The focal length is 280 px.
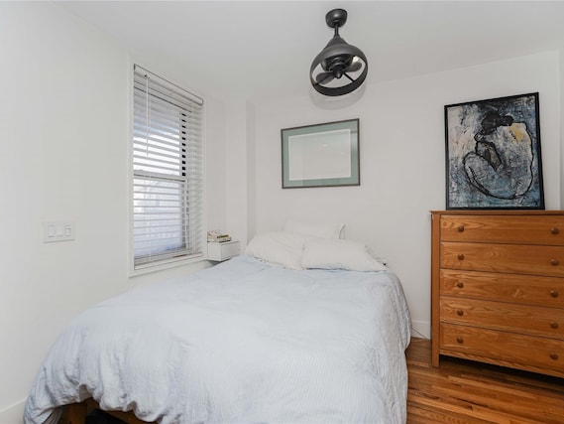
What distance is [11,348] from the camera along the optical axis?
1.47 m

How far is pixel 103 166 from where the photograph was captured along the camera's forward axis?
6.31 feet

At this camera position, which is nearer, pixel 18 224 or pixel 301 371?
pixel 301 371

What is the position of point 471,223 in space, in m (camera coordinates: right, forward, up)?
(1.29, 1.94, -0.08)

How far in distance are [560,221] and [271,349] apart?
1952 millimetres

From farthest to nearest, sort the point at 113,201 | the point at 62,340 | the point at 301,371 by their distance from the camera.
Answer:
the point at 113,201 > the point at 62,340 > the point at 301,371

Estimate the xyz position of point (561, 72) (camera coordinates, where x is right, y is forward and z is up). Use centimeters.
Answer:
(212, 217, 105)

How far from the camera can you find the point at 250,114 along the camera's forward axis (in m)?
3.17

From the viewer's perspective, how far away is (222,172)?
315 cm

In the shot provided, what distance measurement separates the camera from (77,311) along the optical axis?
1771 millimetres

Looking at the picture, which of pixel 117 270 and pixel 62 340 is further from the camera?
pixel 117 270

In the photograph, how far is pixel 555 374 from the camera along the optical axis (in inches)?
69.4

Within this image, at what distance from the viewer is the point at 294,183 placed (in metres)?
3.05

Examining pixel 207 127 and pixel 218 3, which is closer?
pixel 218 3

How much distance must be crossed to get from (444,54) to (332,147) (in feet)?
3.79

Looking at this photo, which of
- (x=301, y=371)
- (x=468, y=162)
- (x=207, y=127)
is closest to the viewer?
(x=301, y=371)

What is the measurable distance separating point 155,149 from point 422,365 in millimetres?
2733

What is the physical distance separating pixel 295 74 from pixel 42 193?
212cm

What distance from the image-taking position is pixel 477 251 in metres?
1.93

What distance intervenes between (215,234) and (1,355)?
1731 mm

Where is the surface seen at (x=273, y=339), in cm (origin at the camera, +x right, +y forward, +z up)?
(-3, 107, -49)

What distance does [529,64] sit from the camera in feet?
7.41

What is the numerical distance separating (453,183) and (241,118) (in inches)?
86.2
